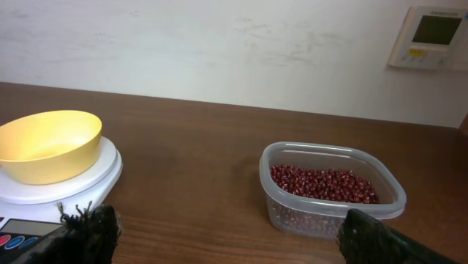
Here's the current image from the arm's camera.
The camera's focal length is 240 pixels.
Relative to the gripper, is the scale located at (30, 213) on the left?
yes
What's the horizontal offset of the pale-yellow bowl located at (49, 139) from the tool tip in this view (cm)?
26.2 centimeters to the left
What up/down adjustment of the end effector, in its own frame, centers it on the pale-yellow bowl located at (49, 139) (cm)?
7.9 centimeters down
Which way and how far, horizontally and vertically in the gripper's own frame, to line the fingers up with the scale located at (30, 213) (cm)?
22.4 centimeters to the left, 11.9 centimeters down
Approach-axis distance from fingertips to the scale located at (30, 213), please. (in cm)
12.6 centimeters
